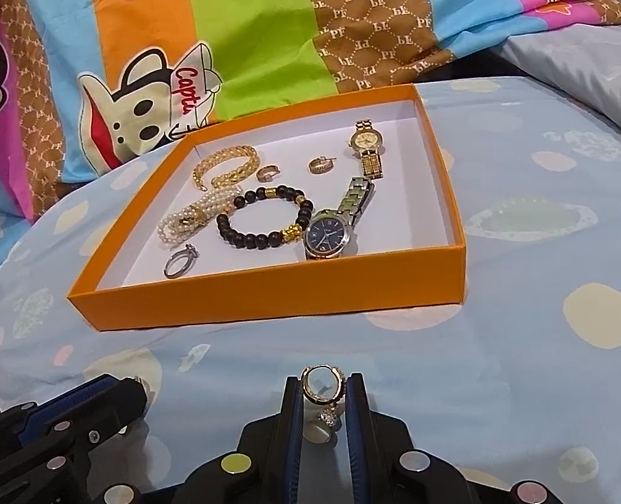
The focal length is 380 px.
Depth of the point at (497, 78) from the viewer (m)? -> Estimated at 0.351 m.
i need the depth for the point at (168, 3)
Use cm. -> 40.6 cm from the camera.
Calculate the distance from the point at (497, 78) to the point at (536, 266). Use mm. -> ~299 mm
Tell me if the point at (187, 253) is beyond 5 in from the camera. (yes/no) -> Yes.
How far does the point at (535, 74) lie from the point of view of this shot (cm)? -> Around 31.9 cm.
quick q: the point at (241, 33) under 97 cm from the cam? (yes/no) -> Yes.
